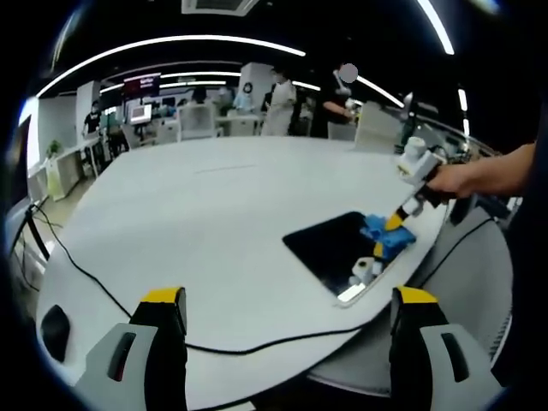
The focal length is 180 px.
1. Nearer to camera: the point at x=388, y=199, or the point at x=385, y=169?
The point at x=388, y=199.
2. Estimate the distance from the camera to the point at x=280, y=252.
293 millimetres.
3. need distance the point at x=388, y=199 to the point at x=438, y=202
302 millimetres.
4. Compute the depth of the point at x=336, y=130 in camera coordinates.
1638 millimetres.
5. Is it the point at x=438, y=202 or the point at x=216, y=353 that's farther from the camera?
The point at x=438, y=202.
